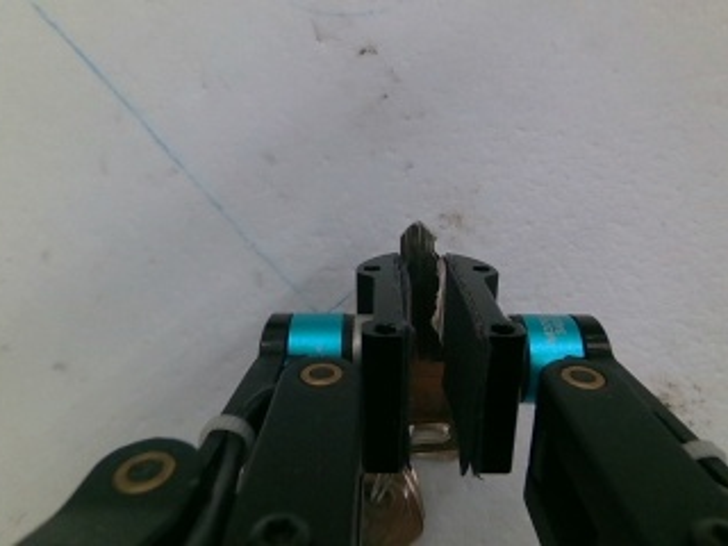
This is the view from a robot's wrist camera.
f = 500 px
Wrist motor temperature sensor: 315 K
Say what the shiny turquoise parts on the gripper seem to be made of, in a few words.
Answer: Coloured metal, probably anodized
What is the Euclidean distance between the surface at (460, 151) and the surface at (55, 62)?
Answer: 11.8 cm.
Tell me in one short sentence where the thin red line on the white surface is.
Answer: The thin line on the white surface is blue, not red, and it's towards the left.
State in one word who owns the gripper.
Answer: Unknown
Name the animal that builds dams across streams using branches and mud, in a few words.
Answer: The beaver
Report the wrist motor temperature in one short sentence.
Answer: The wrist motor temperature is 315 K.
